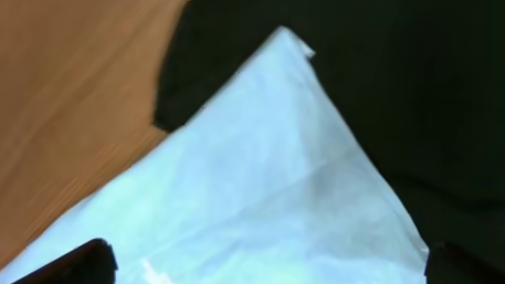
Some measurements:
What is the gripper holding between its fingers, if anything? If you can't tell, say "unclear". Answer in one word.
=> Unclear
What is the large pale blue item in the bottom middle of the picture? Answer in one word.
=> Cloth
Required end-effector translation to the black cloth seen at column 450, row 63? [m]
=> 0.142 metres right, 0.000 metres up and 0.207 metres forward, relative to the hand.
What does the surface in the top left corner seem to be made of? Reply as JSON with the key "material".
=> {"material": "wood"}
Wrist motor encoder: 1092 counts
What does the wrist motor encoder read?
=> The wrist motor encoder reads 1092 counts.
